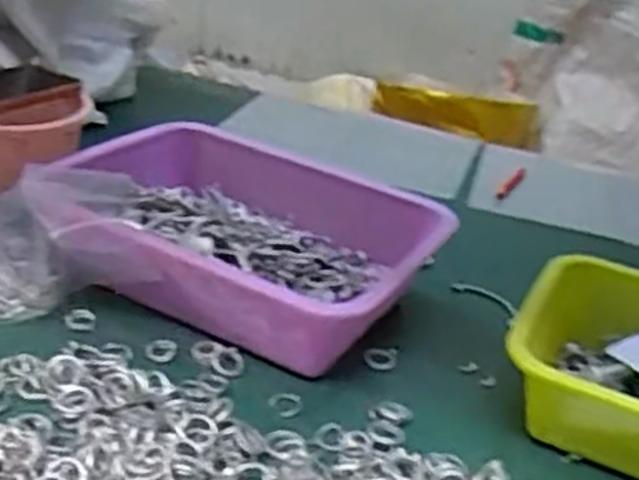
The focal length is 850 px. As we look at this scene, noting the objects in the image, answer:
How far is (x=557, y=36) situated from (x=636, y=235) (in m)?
0.78

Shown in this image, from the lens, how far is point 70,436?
20.59 inches

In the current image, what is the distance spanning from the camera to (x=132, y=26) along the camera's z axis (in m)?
1.01

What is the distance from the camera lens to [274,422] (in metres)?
0.56

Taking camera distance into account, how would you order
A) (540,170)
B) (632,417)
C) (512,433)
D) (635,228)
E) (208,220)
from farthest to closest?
(540,170), (635,228), (208,220), (512,433), (632,417)

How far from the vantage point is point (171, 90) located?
1123 millimetres

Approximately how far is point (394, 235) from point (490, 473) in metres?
0.25

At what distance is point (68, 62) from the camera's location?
973 mm

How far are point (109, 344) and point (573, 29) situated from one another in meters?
1.18

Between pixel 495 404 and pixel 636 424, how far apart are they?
4.17 inches

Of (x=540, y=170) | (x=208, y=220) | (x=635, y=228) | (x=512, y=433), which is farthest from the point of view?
(x=540, y=170)

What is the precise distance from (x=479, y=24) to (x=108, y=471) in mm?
1918

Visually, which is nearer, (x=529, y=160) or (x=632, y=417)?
(x=632, y=417)

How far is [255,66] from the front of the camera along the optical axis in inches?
81.23

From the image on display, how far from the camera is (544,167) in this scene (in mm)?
1008

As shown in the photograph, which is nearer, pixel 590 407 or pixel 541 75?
pixel 590 407

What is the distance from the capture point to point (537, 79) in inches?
64.15

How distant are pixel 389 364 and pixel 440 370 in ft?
0.12

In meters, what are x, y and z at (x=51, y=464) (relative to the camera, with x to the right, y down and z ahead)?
(-0.146, 0.122, 0.463)

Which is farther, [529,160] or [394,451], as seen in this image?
[529,160]

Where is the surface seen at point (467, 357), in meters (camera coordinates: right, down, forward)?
(0.112, 0.090, 0.652)

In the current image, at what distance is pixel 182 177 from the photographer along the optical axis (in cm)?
76.2

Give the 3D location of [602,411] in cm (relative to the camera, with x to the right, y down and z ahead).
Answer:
(17.8, 10.8, 54.1)
